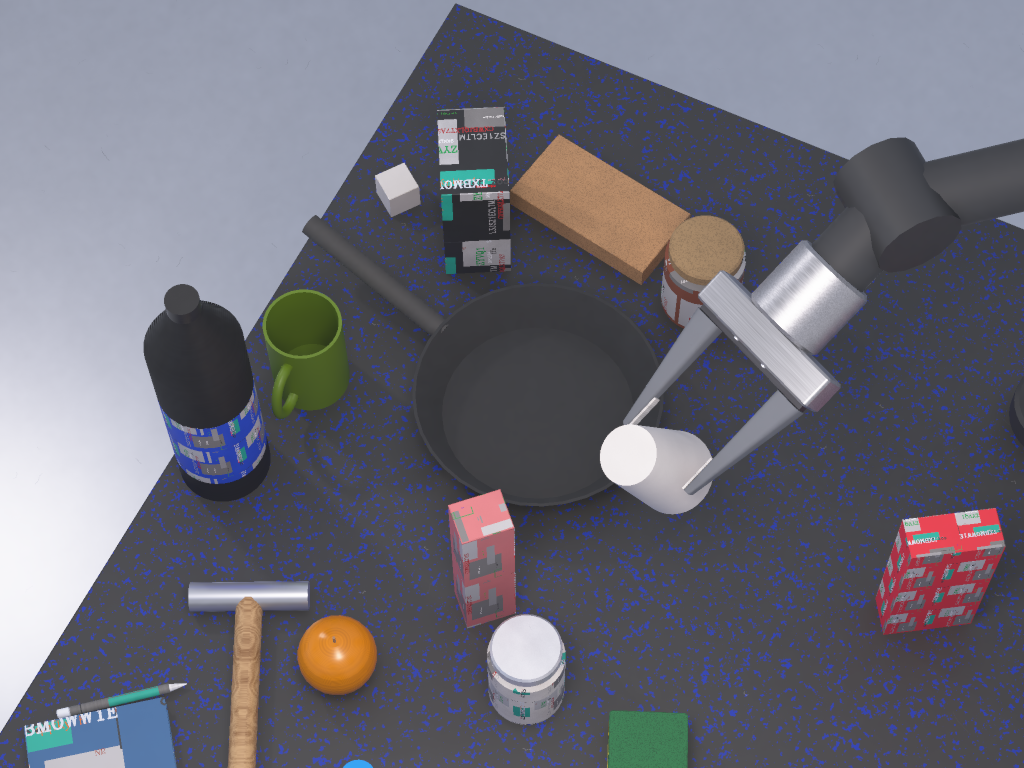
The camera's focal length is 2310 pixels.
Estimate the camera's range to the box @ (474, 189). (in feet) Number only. 7.2
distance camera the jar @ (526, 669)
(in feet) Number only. 6.6
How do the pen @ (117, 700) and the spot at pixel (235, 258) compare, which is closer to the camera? pen @ (117, 700)
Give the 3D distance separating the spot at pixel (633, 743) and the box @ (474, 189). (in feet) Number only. 1.8
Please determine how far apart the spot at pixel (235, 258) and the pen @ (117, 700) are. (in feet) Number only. 3.6
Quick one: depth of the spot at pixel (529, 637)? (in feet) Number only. 6.6
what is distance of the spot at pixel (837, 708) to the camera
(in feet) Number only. 6.9
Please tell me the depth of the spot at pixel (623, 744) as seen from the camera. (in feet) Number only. 6.7
